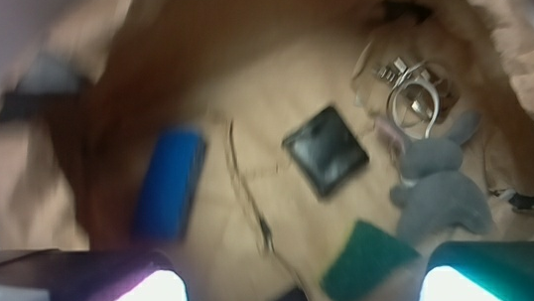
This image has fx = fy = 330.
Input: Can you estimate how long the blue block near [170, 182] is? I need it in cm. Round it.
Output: 8 cm.
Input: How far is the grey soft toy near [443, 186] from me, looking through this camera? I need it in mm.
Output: 192 mm or so.
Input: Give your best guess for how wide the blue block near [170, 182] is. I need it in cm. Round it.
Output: 3 cm wide.
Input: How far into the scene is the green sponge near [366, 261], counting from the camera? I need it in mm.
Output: Somewhere near 198 mm.
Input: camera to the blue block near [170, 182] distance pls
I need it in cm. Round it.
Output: 21 cm or so.
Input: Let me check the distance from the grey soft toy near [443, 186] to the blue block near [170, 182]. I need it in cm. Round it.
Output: The distance is about 17 cm.
